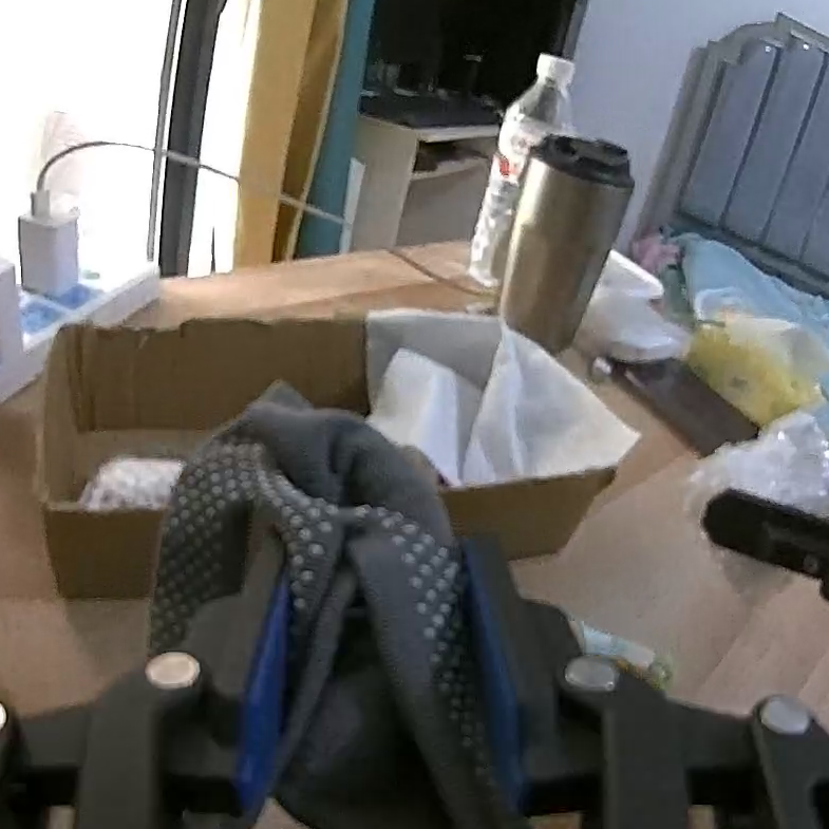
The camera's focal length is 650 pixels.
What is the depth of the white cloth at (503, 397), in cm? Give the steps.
Real size ≈ 12.0 cm
Edge pixels: (371, 397), (597, 397)
Size in the image = 597 - 371 = 226 px
Distance from the camera = focal length · real size / size in the image = 650 · 12.0 / 226 = 34.5 cm
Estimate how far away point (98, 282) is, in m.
0.430
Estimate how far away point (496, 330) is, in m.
0.352
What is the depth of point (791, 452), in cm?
19.2
